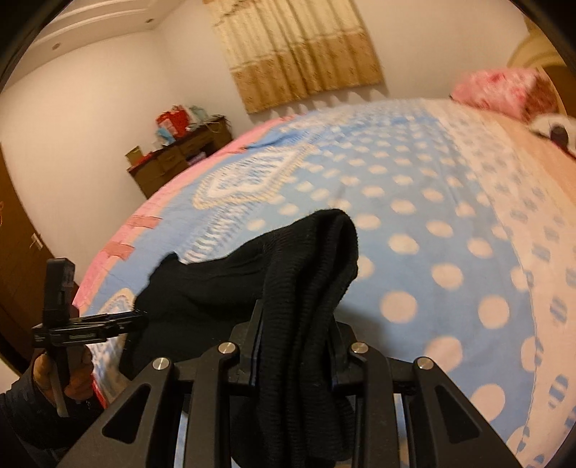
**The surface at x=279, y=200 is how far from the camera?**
Roughly 38.7 cm from the viewpoint.

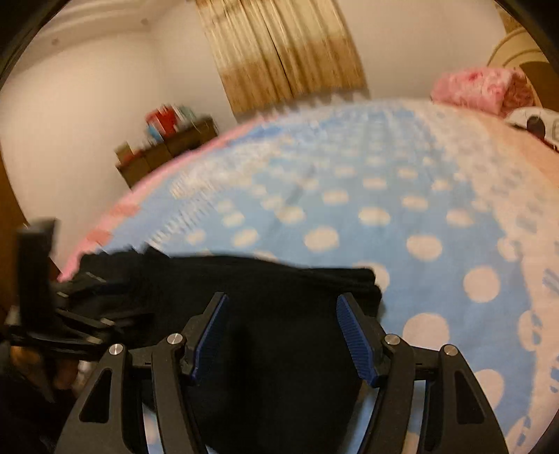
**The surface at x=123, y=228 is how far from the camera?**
Roughly 43.9 cm from the viewpoint.

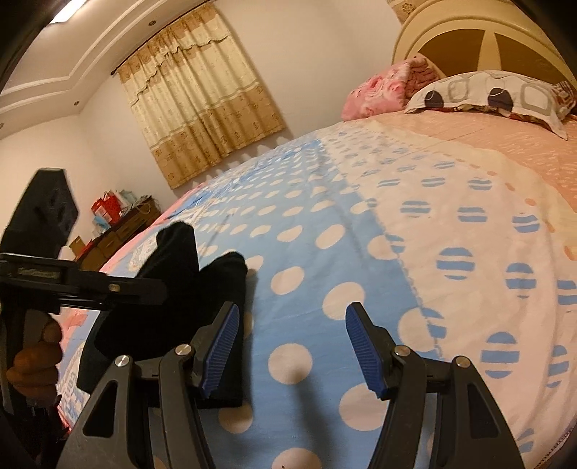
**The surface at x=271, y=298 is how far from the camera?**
Roughly 18.5 cm from the viewpoint.

